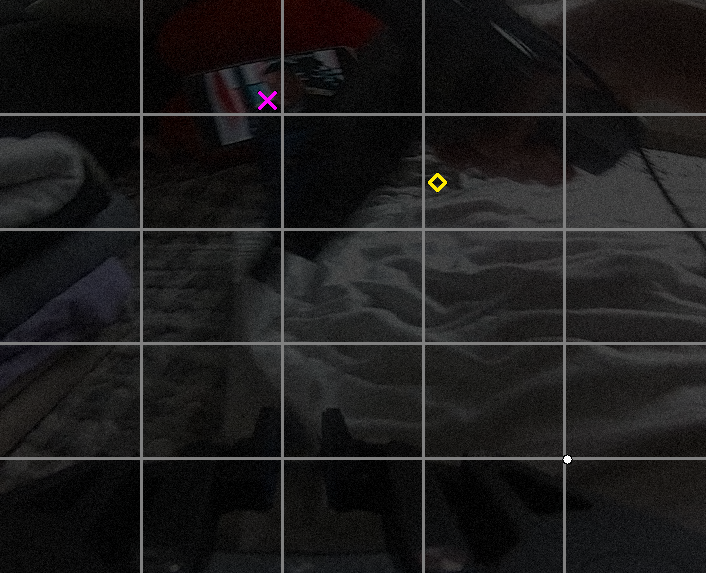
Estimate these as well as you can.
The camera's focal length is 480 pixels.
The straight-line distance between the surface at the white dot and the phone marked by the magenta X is 0.371 metres.
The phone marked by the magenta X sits 0.403 metres from the camera.
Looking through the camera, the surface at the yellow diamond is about 0.414 metres away.
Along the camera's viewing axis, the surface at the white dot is 0.145 metres out.
